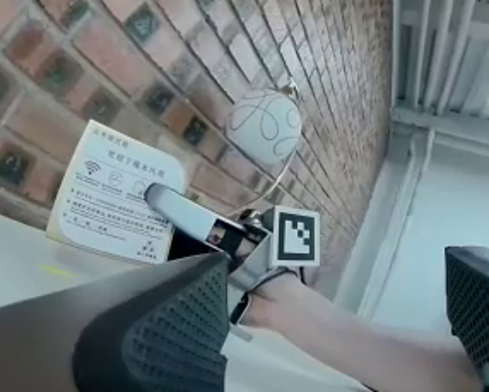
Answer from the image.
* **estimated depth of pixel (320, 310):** 11.0 inches
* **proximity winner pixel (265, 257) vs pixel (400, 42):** pixel (265, 257)
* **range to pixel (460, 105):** 85.1 inches
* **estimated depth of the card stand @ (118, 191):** 10.6 inches
